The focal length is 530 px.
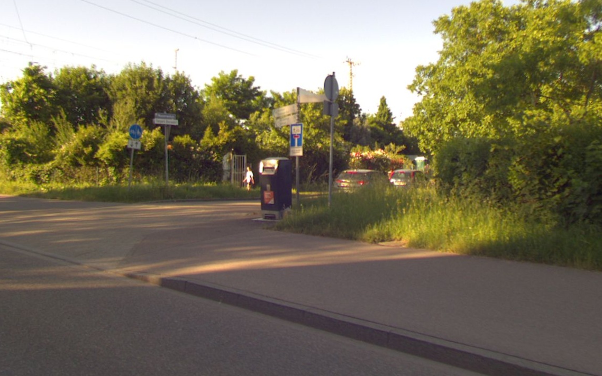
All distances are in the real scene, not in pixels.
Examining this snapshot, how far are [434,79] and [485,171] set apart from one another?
27847 millimetres

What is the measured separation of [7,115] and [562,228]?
42255 millimetres

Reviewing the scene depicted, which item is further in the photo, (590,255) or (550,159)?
(550,159)

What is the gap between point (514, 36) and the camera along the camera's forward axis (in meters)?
34.9

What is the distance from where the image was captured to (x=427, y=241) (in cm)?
927

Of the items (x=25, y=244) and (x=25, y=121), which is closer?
(x=25, y=244)

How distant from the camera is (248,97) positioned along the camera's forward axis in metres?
60.8

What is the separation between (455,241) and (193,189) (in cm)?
1899

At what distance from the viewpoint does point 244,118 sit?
58675mm

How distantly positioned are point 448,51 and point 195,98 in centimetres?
2173

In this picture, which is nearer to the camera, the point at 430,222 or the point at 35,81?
the point at 430,222

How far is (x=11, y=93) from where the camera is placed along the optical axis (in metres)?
41.8

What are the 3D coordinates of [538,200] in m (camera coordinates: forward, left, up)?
(9.46, -4.24, -0.21)

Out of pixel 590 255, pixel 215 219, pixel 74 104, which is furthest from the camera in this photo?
pixel 74 104

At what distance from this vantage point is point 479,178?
11720 millimetres

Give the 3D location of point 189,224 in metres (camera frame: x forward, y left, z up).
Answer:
(13.80, 2.90, -0.91)

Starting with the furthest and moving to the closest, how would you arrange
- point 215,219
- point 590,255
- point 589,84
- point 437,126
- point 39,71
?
point 39,71 > point 437,126 > point 215,219 > point 589,84 > point 590,255

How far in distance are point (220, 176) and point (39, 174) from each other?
1040 centimetres

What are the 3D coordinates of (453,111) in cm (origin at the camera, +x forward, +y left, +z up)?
(3471, -1012, 491)

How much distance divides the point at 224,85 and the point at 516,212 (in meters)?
50.5

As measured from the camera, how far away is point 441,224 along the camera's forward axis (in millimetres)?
9354

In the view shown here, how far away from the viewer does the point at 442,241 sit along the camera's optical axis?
29.7 feet

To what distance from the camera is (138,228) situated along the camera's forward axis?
43.7ft
